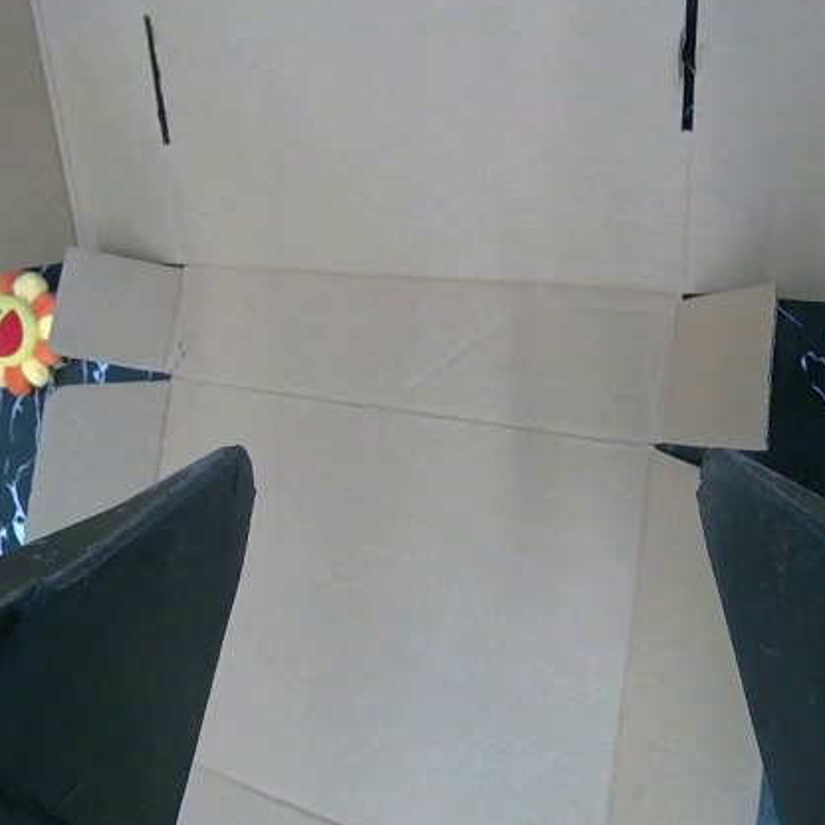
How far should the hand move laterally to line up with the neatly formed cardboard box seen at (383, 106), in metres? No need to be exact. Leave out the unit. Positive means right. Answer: -0.04
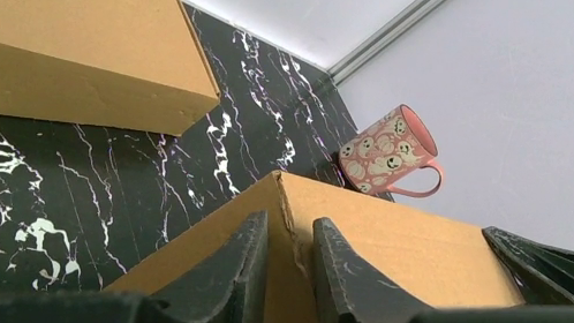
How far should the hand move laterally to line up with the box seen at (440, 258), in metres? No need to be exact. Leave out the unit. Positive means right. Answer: 0.07
